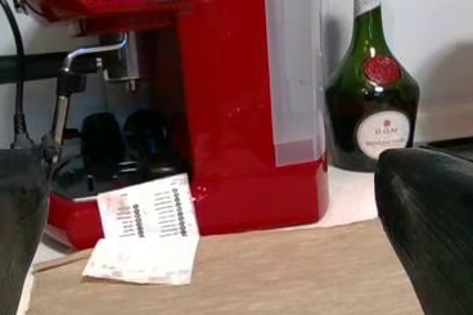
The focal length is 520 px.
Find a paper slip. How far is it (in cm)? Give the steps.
Position in the image: (144, 229)
Edge pixels: (101, 225), (199, 229)
Size in pixels = sqrt((199 - 101)^2 + (229 - 225)^2) = 98 px
Real size: about 7.5 cm
Distance = focal length * real size / size in pixels = 520 * 7.5 / 98 = 39.8 cm
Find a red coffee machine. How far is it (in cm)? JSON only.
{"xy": [181, 44], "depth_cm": 40.4}
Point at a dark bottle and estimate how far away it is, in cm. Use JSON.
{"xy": [372, 89], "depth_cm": 54.0}
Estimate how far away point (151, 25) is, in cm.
41.6
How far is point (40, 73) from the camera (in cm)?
47.6
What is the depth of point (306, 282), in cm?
32.8
